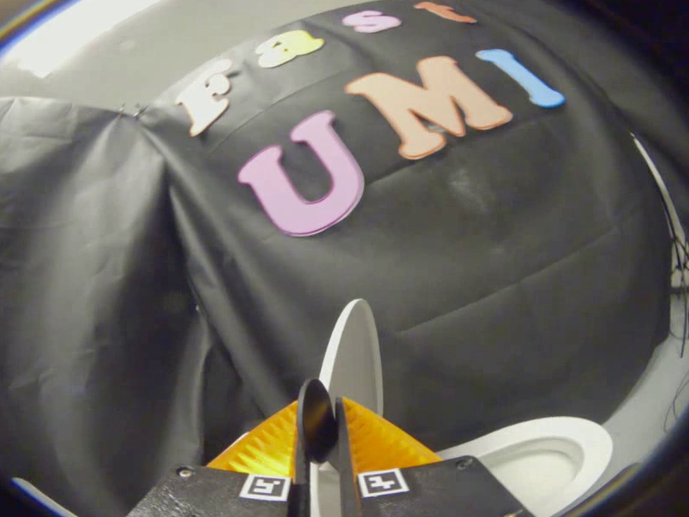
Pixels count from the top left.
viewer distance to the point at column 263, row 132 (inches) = 27
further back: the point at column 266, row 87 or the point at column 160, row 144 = point at column 160, row 144
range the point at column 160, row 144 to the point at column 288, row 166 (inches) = 24
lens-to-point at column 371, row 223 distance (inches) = 24
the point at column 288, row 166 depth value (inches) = 26
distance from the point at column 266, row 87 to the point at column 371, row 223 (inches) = 24
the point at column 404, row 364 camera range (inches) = 24
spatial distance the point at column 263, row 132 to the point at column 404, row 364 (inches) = 31
